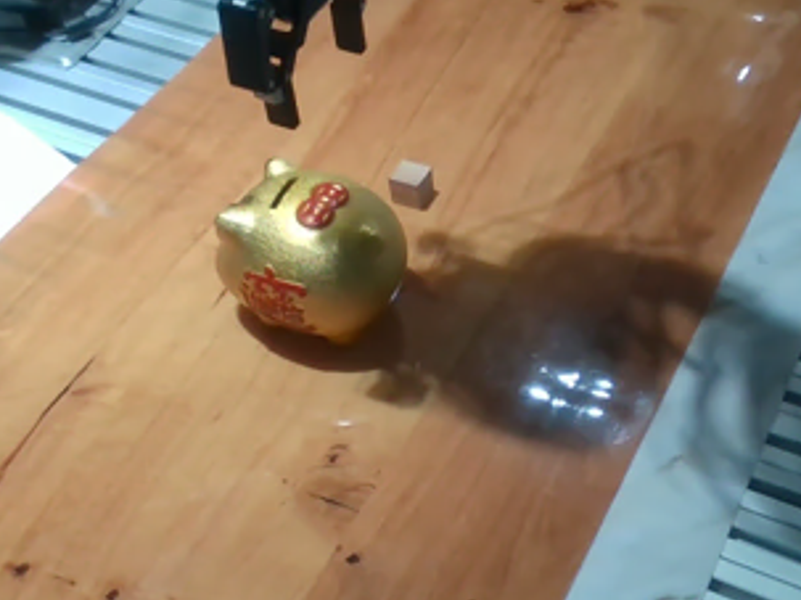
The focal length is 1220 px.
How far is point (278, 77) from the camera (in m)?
0.768
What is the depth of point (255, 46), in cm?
73.4
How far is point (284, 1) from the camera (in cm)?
74.7
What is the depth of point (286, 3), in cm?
75.1
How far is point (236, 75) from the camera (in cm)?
75.8
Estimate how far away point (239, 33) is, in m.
0.734
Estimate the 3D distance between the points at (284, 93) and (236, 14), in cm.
7.2
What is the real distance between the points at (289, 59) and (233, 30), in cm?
4.7
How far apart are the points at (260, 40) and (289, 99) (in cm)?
6.0
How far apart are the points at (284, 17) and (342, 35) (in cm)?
9.8
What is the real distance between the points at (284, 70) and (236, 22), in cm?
4.9
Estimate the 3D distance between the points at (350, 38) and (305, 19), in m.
0.092
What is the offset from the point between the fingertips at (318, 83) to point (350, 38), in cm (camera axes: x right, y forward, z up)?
2.0, 1.6, 3.5
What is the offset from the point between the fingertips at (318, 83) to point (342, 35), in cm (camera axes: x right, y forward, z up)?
1.4, 1.8, 3.7
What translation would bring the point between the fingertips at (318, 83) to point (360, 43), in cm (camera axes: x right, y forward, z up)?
2.8, 1.5, 3.1
